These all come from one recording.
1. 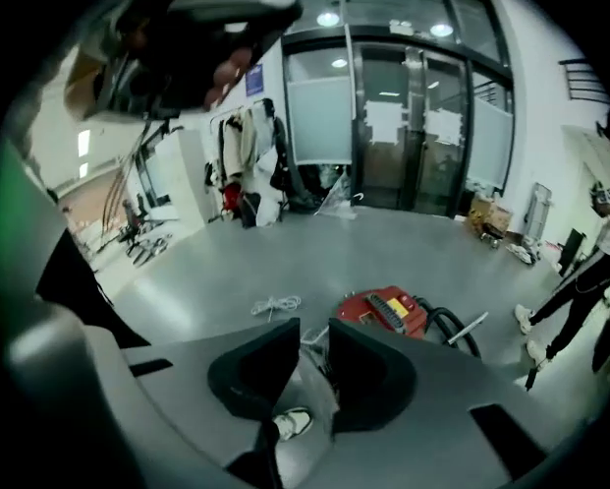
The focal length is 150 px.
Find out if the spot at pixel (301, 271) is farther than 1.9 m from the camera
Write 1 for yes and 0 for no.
0
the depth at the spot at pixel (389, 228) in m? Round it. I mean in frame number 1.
1.7
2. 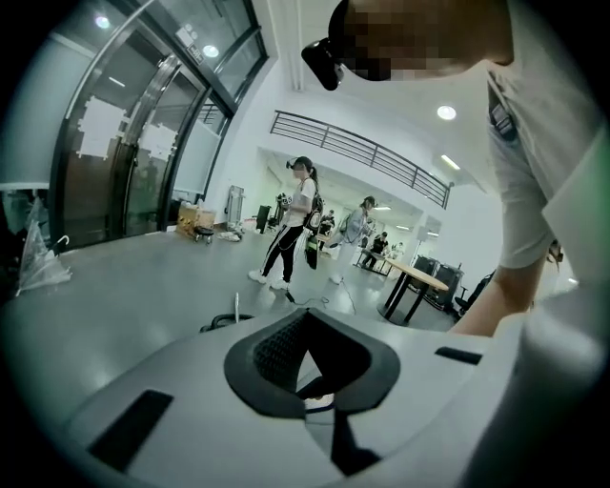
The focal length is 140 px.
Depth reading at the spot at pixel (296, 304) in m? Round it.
1.6
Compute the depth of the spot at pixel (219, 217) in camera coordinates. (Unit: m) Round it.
3.2
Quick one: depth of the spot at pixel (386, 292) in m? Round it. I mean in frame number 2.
2.9
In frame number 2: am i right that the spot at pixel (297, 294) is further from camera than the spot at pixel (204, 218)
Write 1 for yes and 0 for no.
0
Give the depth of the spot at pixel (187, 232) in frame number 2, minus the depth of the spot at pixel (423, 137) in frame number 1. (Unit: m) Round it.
0.7
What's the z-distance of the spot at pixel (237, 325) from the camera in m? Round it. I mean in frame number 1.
0.8
